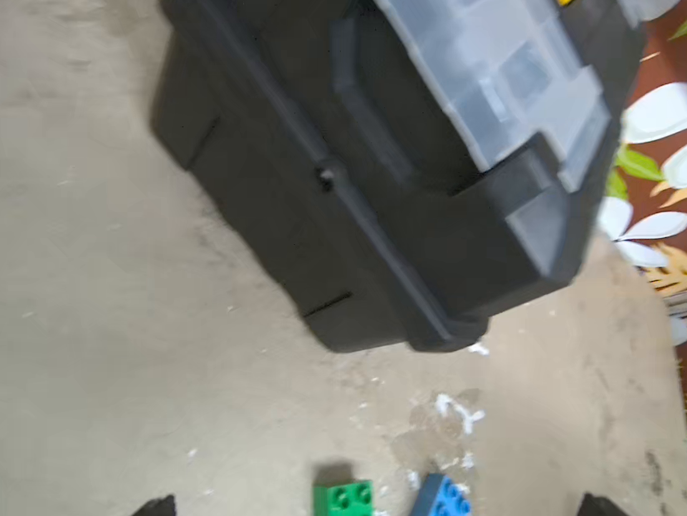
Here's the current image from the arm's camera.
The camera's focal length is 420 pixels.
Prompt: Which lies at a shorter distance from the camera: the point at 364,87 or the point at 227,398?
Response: The point at 364,87

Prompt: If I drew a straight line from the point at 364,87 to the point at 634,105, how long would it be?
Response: 0.552 meters

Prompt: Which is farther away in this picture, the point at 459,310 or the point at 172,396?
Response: The point at 172,396

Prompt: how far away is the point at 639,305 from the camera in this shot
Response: 0.667 meters

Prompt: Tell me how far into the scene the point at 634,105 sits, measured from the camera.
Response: 0.543 meters

